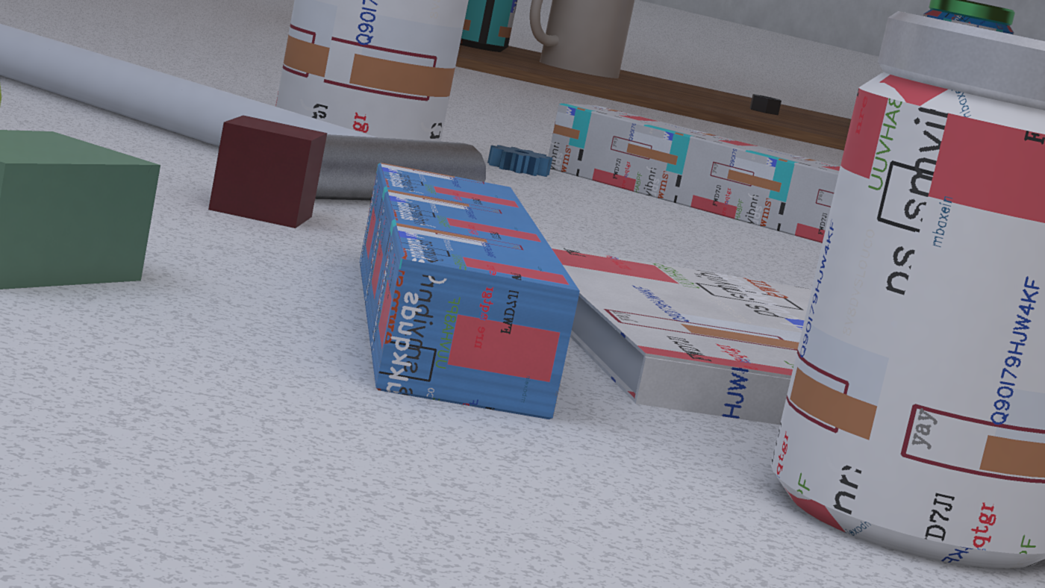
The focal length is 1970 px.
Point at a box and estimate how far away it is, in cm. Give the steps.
Position in the image: (695, 169)
Opposite edges: (682, 204), (701, 131)
Size in the image = √((701 - 682)² + (204 - 131)²) = 75 px
Actual size ≈ 4.0 cm
Depth = focal length × actual size / size in the image = 1970 × 4.0 / 75 = 105.1 cm
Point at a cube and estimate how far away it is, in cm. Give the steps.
Position in the image: (267, 171)
Opposite edges: (217, 160), (317, 182)
Size in the image = √((317 - 217)² + (182 - 160)²) = 102 px
Actual size ≈ 4.0 cm
Depth = focal length × actual size / size in the image = 1970 × 4.0 / 102 = 77.3 cm
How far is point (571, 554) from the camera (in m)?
0.412
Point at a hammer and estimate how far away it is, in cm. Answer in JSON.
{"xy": [216, 107], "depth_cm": 89.1}
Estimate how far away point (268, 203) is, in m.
0.733
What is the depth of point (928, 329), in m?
0.452
